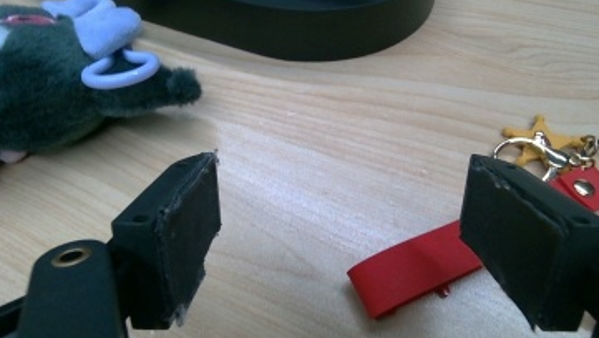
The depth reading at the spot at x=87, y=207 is 144 mm.
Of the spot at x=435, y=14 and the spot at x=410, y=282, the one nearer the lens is the spot at x=410, y=282.
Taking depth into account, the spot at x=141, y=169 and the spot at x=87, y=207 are 25 mm apart.
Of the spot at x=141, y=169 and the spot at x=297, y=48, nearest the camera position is the spot at x=141, y=169.
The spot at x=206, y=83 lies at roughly 182 mm from the camera.
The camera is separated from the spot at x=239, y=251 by 131 mm.
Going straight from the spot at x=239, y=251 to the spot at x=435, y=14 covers 177 mm.
